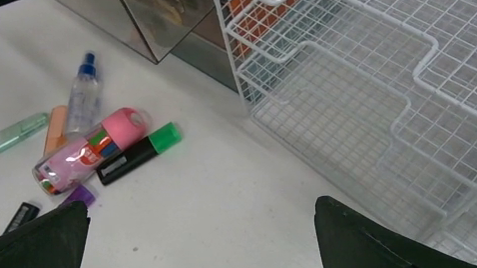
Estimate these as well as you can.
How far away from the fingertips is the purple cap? 32.8 cm
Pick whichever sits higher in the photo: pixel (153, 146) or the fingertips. pixel (153, 146)
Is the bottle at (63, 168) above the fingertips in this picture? yes
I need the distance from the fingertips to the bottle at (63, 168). 32.4 cm
